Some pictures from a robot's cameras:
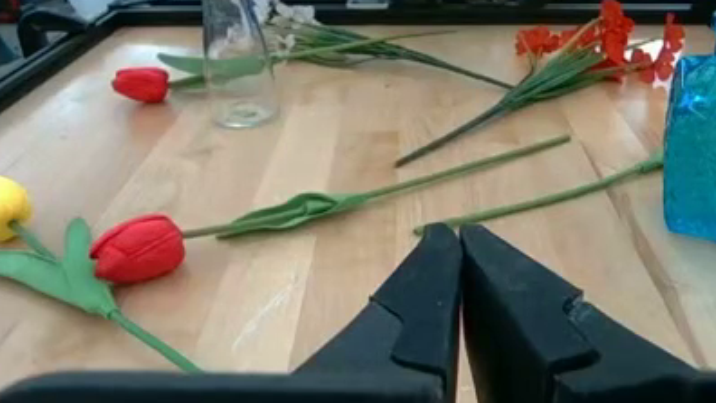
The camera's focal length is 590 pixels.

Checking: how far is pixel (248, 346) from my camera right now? 0.296 m
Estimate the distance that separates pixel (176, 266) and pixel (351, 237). 0.102 m
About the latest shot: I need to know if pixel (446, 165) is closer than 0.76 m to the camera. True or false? True
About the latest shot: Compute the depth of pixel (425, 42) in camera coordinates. 0.652 m
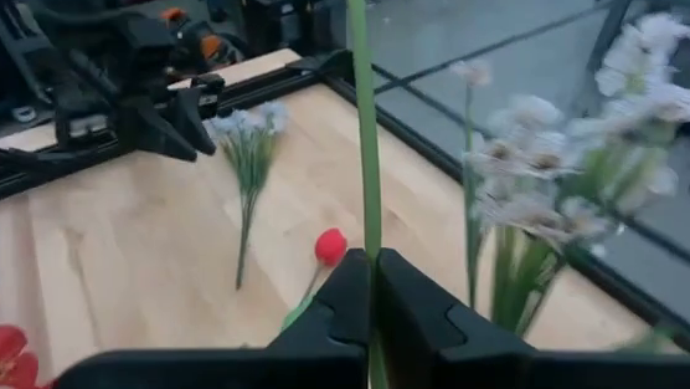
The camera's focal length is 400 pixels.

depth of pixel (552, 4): 3.470 m
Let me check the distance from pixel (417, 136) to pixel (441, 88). 2.020 m
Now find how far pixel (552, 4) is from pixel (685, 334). 3.826 m
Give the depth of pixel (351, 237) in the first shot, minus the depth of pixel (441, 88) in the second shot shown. -2.156 m
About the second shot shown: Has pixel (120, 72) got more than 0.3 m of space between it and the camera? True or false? True
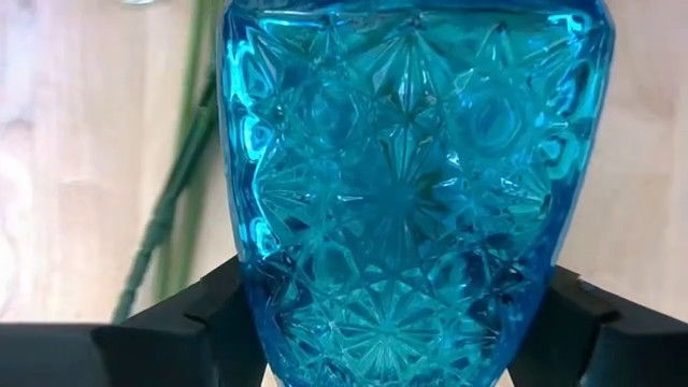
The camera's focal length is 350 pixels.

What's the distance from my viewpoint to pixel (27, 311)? 0.139 m
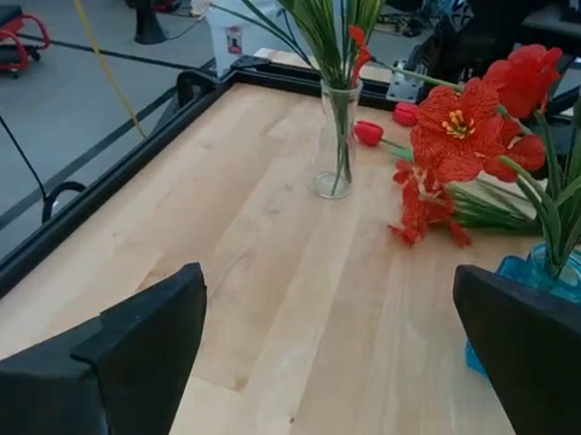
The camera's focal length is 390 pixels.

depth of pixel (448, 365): 0.345 m
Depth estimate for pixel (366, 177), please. 0.550 m
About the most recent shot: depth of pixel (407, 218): 0.474 m
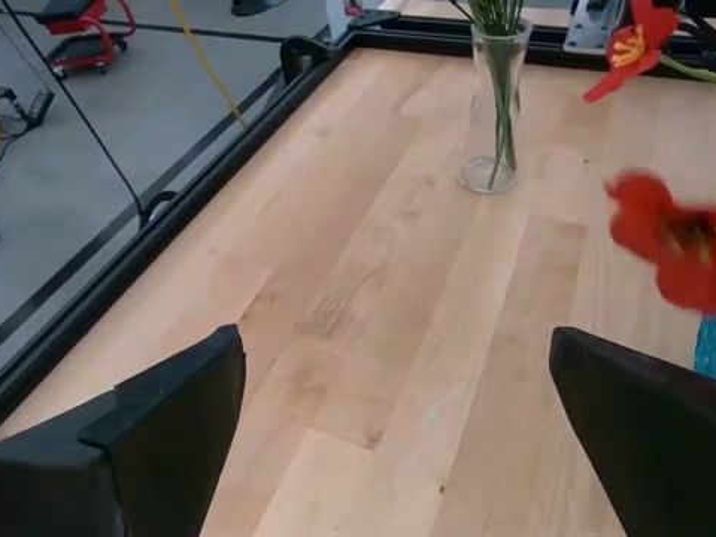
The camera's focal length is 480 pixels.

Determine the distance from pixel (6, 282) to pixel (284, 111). 1.694 m
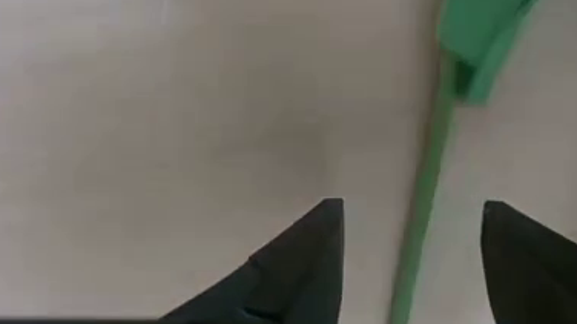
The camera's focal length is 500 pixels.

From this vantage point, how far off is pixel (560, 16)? 0.111 m
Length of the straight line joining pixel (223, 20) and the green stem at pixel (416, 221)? 0.068 m
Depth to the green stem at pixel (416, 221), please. 0.126 m
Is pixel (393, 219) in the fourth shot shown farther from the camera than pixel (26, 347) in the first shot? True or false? True
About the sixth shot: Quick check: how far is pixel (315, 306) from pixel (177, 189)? 0.055 m
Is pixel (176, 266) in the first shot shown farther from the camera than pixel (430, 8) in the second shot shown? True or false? False
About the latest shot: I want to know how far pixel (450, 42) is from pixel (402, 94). 0.016 m
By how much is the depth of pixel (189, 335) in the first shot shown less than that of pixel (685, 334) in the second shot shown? 0.101 m
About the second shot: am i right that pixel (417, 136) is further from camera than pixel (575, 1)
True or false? False
